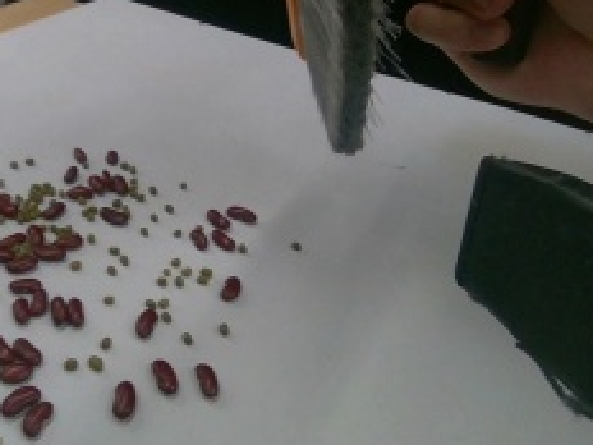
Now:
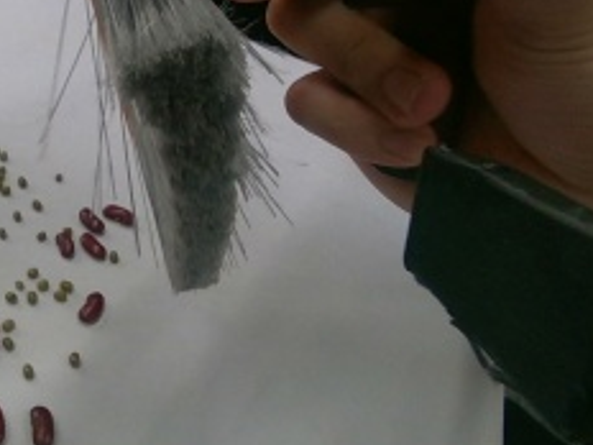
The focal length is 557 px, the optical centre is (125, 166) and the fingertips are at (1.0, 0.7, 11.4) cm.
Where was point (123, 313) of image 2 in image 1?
[258, 293]
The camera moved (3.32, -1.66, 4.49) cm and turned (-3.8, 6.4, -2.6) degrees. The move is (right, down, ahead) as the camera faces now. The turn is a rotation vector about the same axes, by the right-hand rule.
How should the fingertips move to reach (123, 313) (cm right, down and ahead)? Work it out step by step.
Same point in image 1: (258, 293)
Lens distortion: small
Without the rotation = (258, 293) rotated by (3.8, -6.4, 2.6) degrees = (188, 257)
Parallax in x = 188 - 123 = 65 px
Pixels from centre = 188 - 125 = 63 px
Depth = (focal length * move right - pixels from centre * move ahead) / parallax = (557 * 3.32 - 63 * 4.49) / 65 = (1849.24 - 282.87) / 65 = 1566.37 / 65 = 24.1 cm
Right of the camera = (x - centre x) * depth / focal length = (123 - 125) * 24.1 / 557 = -0.1 cm
Down from the camera = (y - centre y) * depth / focal length = (313 - 166) * 24.1 / 557 = 6.4 cm
Offset = (right, down, depth) - fingertips = (-0.1, 6.4, 24.1) - (1.0, 0.7, 11.4) = (-1.1, 5.7, 12.7) cm
Would the fingertips close on that exact spot? no
